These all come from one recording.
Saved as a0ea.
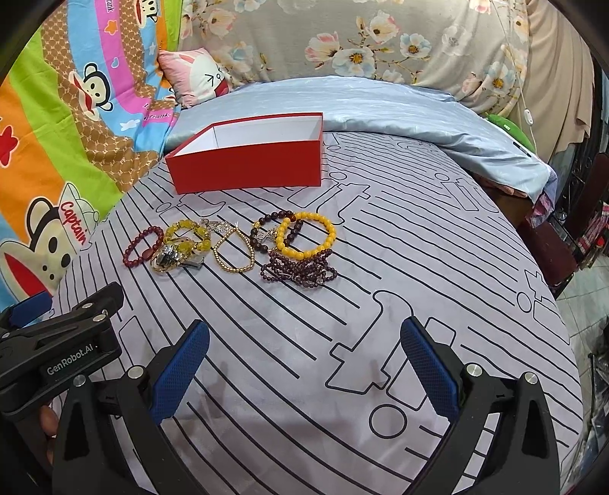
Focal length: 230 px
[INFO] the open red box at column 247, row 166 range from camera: 28.9 cm
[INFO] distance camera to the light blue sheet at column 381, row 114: 50.4 cm
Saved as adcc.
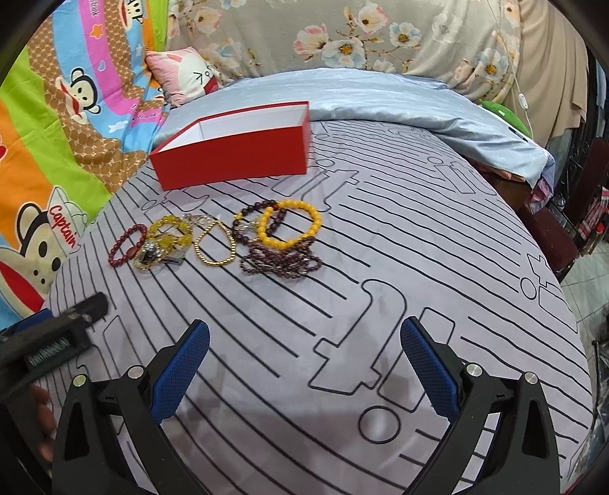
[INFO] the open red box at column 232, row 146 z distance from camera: 26.0 cm
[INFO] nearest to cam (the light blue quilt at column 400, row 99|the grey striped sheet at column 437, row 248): the grey striped sheet
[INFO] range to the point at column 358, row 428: 10.8 cm
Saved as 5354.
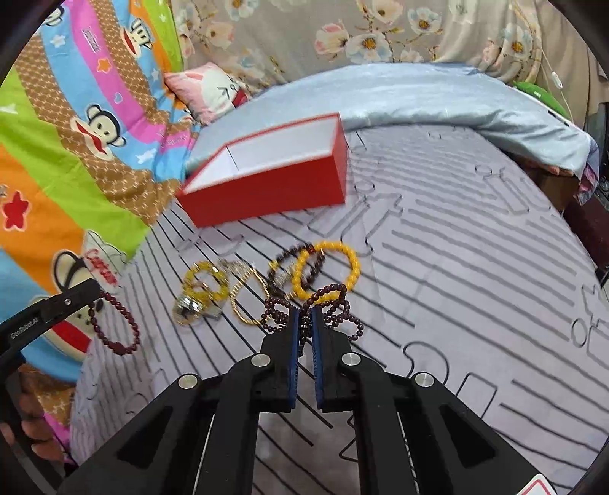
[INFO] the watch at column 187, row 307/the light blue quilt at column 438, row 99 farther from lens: the light blue quilt
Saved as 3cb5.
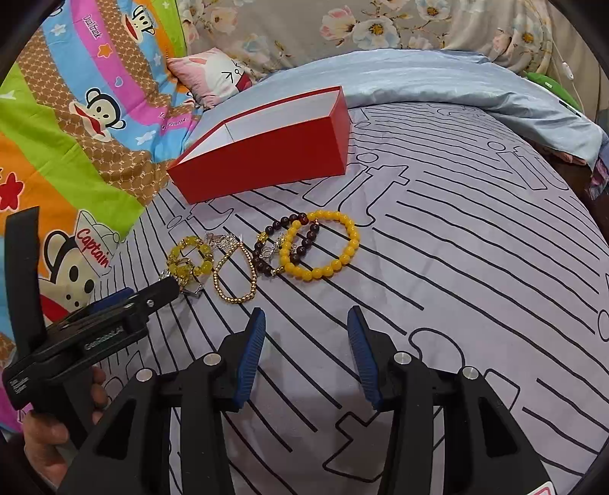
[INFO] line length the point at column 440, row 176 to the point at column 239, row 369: 22.5 cm
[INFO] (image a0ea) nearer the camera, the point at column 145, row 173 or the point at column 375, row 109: the point at column 145, row 173
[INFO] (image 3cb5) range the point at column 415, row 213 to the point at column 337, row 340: 11.7 cm
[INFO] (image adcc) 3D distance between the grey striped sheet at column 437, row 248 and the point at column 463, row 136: 45.0 cm
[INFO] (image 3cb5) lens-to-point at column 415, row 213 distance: 17.4 cm
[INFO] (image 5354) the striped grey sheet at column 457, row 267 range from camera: 17.2 cm
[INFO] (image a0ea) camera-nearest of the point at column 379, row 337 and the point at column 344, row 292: the point at column 379, row 337
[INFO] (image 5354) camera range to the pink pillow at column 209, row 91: 79.6 cm
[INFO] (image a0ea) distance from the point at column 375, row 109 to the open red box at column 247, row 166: 48.2 cm
